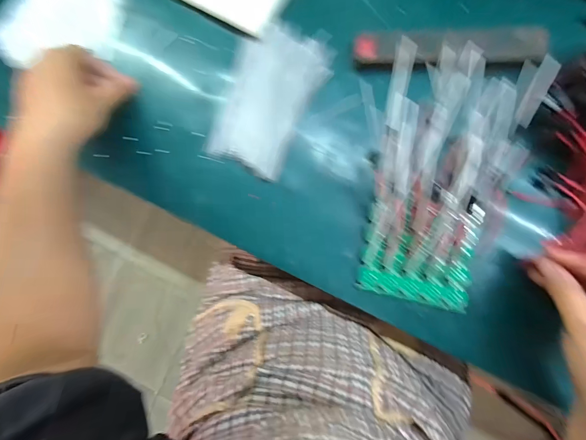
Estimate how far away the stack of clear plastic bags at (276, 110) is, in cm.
29.3
